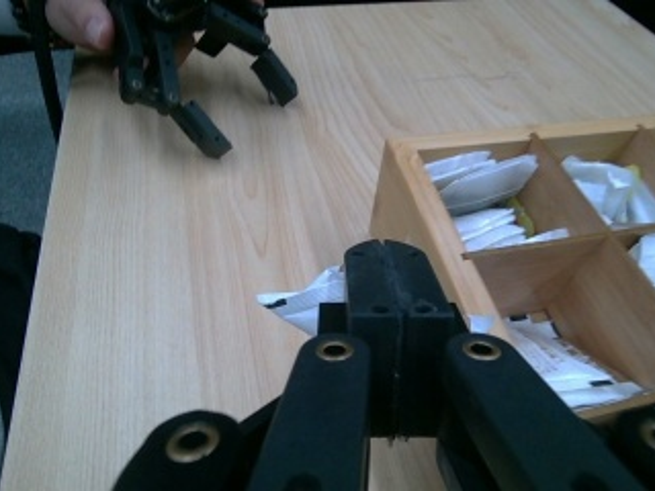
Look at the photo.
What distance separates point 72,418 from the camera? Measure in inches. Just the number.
8.2

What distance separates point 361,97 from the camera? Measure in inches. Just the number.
14.9

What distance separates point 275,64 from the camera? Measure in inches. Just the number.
13.4

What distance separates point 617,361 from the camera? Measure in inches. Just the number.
7.6

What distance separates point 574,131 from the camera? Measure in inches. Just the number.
9.4

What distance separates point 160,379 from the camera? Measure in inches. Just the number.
8.7

